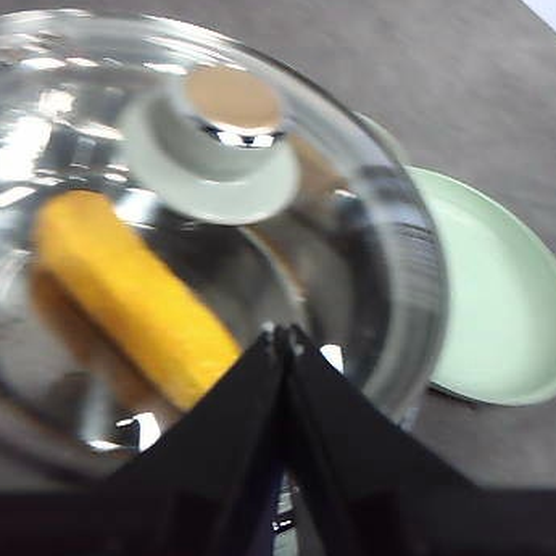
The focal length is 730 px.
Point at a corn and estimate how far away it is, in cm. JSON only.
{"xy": [134, 295], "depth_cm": 29.2}
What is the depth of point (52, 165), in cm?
35.2
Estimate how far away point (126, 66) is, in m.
0.359
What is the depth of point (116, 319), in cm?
29.4
